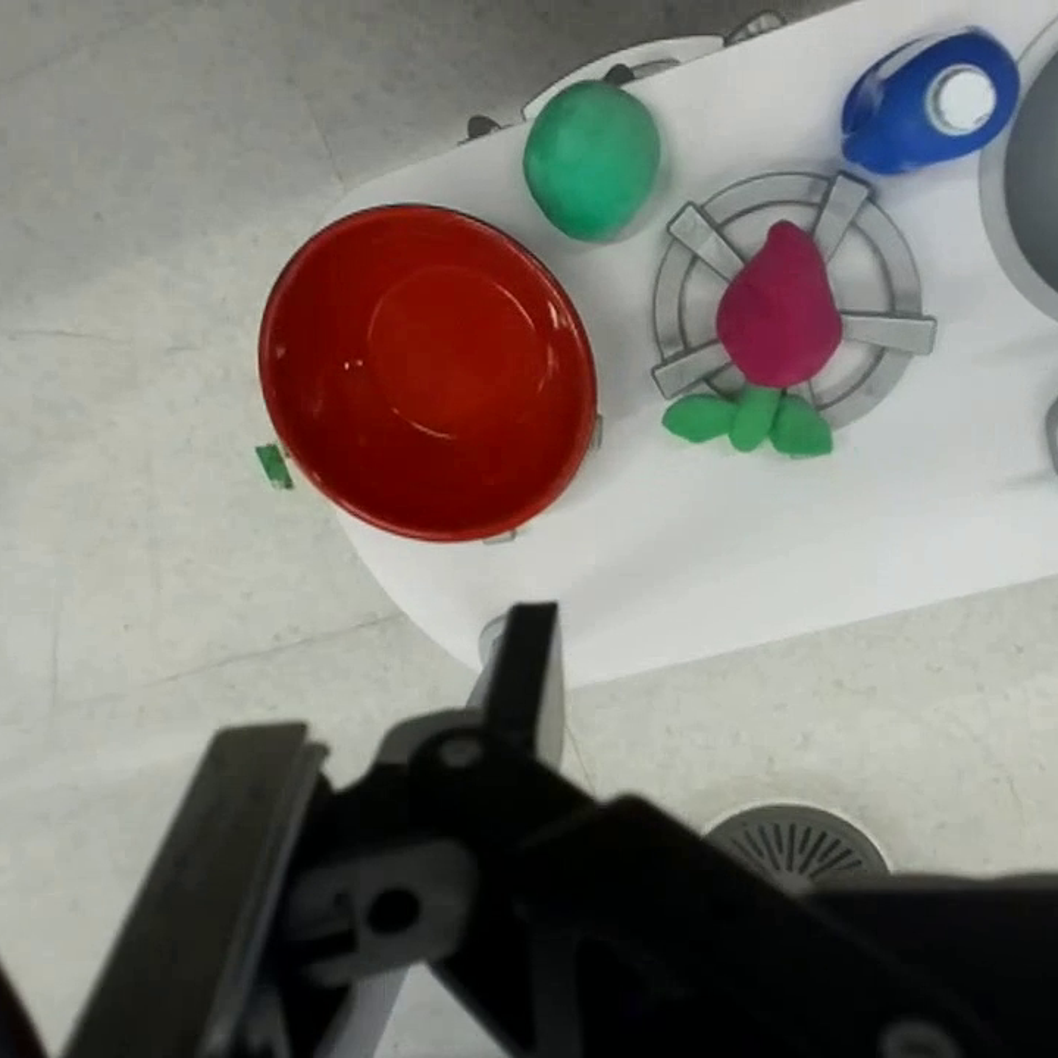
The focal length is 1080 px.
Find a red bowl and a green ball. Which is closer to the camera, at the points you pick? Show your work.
Red bowl: pixel (426, 362), depth ~ 54.7 cm
Green ball: pixel (589, 156), depth ~ 46.6 cm
Comparison: 46.6 < 54.7
Answer: green ball
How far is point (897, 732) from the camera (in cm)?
108.1
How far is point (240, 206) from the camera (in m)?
1.025
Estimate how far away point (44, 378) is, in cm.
111.6
